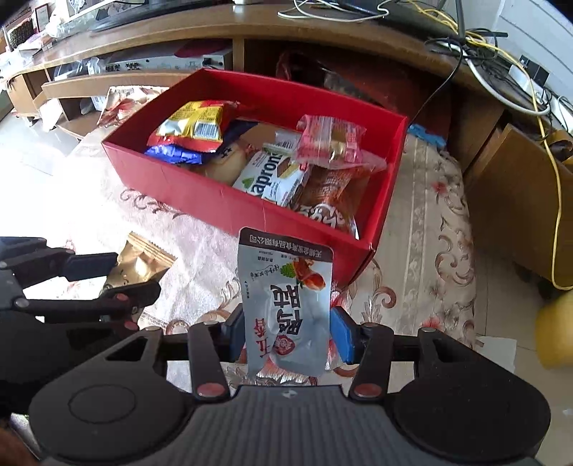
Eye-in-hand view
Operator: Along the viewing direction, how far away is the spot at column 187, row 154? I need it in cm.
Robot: approximately 21.5 centimetres
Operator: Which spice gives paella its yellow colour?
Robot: Saffron
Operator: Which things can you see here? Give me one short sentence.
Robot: I can see a red box of snack packets, a silver packet in a black gripper, a patterned cloth, a wooden desk and some cables.
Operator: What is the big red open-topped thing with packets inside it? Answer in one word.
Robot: Box
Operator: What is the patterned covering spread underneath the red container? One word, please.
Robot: Cloth
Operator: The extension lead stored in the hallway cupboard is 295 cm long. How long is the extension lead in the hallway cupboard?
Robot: 295 cm
